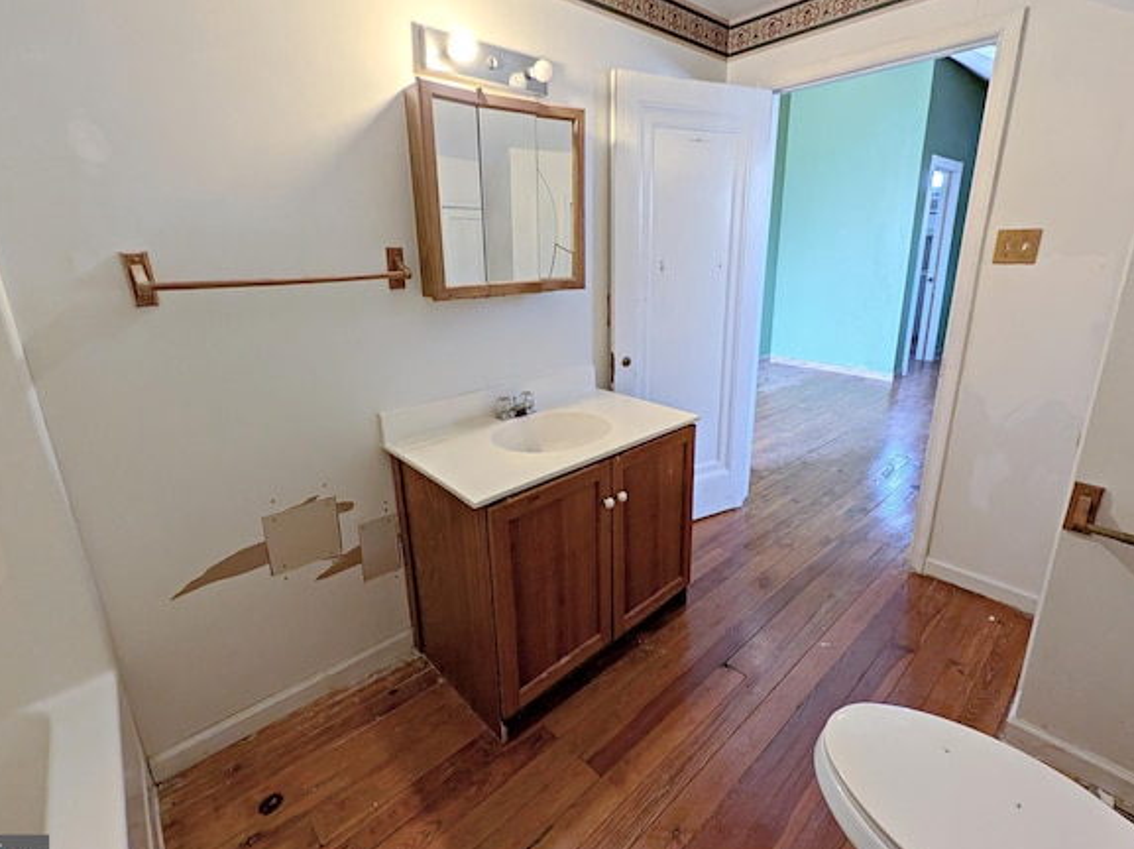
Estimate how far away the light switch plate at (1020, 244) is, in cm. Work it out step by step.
Edges: (994, 246), (1040, 246)
True size ≈ 15.4 cm
Apparent size = 1040 - 994 = 46 px
Focal length ≈ 550 px
Distance from the camera = focal length * true size / apparent size = 550 * 15.4 / 46 = 184.1 cm
